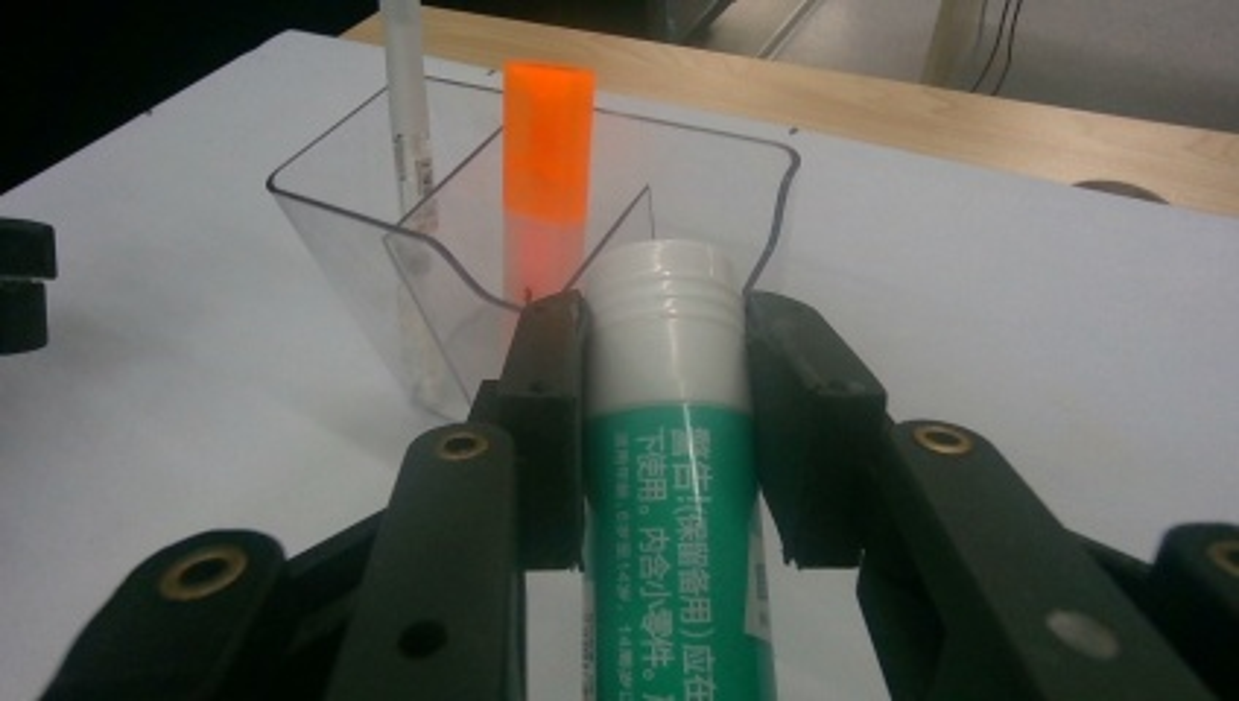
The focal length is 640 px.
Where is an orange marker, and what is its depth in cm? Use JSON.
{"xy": [547, 167], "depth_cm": 17.1}
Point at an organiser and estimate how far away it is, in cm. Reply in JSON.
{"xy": [439, 264], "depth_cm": 15.1}
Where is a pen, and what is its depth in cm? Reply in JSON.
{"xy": [404, 103], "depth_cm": 18.9}
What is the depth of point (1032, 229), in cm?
26.7
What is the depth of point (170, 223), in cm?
33.9
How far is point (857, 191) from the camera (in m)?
0.295
